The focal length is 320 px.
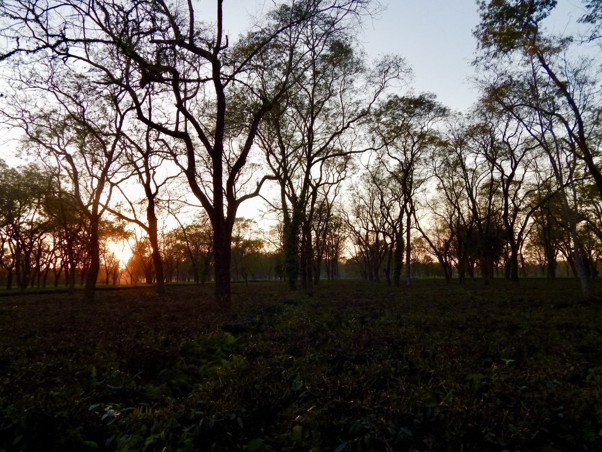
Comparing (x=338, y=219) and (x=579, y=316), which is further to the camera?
(x=338, y=219)

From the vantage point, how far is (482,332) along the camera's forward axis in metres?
8.11

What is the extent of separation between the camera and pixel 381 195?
139 feet

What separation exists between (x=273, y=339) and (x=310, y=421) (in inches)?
165

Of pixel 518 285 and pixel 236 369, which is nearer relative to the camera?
pixel 236 369

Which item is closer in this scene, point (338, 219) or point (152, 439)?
point (152, 439)

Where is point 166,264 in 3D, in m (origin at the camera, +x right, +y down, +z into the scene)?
(-28.13, 8.03, 67.25)

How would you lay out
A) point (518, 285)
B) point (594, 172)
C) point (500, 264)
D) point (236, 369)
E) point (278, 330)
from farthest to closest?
point (500, 264) > point (518, 285) > point (594, 172) > point (278, 330) > point (236, 369)

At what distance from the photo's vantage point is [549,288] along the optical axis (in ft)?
88.8

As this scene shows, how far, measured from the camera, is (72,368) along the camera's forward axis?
4.97 m

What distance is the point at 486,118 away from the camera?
26625 millimetres

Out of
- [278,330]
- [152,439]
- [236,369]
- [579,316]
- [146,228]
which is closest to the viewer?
[152,439]

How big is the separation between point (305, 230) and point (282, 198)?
360 cm

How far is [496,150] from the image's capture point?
28641 mm

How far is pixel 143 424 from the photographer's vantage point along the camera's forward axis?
11.6 ft

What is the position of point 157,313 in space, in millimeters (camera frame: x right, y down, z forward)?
(-5104, 3112, 11500)

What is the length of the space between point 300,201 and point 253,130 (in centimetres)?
986

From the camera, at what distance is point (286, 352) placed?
6.56 m

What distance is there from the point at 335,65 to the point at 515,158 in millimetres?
18197

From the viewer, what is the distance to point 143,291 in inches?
1256

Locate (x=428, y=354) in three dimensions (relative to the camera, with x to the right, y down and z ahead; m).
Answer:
(2.40, 2.43, 6.09)

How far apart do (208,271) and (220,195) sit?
39.5 meters

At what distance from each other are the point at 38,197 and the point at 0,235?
80.1 feet
